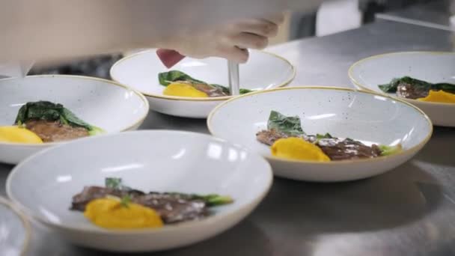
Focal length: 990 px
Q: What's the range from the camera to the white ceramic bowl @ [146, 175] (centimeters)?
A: About 96.8 cm from the camera.
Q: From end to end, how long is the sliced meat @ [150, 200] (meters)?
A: 0.121 m.
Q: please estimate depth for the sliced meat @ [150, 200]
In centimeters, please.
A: Estimated at 89.9 cm.
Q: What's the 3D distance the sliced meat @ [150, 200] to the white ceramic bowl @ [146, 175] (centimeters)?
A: Around 7.3 cm.
